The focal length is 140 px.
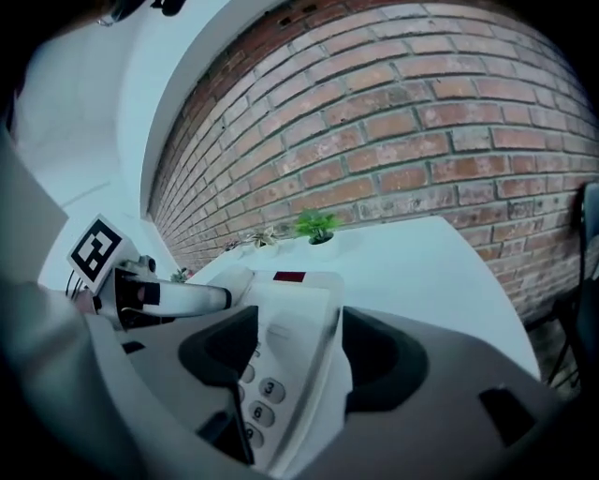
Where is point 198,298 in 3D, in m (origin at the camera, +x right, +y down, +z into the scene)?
(-0.084, 0.051, 0.100)

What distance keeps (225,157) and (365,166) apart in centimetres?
44.6

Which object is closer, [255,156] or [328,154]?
[328,154]

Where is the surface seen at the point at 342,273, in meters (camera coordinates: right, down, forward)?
(0.071, 0.057, 0.221)

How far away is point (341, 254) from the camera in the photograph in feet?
0.88

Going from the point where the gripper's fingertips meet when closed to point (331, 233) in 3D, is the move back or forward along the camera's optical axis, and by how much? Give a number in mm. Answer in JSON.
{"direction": "forward", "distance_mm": 146}

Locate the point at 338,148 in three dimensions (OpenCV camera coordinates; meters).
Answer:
(0.089, -0.199, 0.279)

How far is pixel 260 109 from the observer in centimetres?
29.7

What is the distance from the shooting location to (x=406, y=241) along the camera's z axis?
0.729ft

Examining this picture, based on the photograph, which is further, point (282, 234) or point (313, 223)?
point (282, 234)

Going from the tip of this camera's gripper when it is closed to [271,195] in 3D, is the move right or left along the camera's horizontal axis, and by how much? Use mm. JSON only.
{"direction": "left", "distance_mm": 74}

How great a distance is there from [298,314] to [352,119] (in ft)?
1.17

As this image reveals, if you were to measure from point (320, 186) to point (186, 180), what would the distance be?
0.70m

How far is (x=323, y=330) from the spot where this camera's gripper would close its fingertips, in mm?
32

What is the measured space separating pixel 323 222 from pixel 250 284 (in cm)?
15.5

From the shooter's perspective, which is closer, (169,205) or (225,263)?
(225,263)

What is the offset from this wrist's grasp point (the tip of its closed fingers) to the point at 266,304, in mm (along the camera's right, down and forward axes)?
(-23, 9, 16)

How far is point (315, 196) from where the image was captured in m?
0.36

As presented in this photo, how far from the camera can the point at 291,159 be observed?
0.34 metres

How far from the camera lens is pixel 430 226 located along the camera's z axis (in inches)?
8.87

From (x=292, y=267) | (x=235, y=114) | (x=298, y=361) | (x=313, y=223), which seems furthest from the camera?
(x=235, y=114)

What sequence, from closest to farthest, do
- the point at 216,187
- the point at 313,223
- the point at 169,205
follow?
the point at 313,223, the point at 216,187, the point at 169,205

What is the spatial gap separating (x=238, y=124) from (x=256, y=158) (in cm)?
13.3

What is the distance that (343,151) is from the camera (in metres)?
0.28

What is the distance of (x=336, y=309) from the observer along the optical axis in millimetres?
113

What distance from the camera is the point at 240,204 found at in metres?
0.49

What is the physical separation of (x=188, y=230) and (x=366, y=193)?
1062 millimetres
